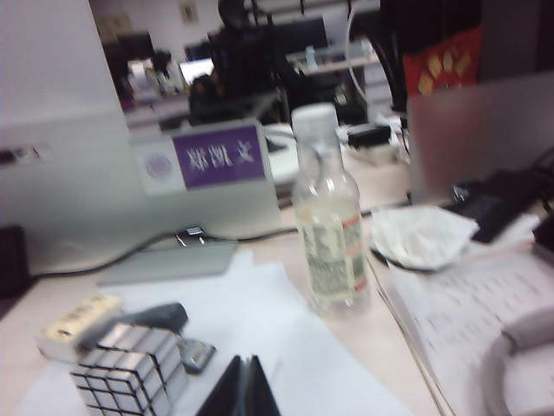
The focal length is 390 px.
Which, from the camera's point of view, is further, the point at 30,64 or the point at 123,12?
the point at 123,12

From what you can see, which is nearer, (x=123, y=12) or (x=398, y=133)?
(x=398, y=133)

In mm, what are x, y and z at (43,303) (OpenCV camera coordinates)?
(-309, 127, 530)

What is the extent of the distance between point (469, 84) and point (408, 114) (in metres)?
0.127

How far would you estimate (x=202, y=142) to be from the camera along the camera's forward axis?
22.20 inches

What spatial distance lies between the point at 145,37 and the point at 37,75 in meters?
3.618

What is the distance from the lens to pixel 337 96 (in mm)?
3706

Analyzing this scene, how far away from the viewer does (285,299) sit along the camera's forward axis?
0.445 m

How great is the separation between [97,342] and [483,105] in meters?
0.567

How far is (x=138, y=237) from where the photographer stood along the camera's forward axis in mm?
630

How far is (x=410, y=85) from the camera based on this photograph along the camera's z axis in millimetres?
583

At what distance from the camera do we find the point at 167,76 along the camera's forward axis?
12.087ft

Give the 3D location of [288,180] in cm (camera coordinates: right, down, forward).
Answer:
(2.1, -5.0, 70.5)

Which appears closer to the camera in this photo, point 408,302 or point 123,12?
point 408,302

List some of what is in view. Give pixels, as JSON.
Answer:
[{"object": "clear plastic bottle", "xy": [328, 230]}]

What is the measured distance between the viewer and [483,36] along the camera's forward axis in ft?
1.947

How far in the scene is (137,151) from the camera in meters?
0.569

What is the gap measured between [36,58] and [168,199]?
0.334 m
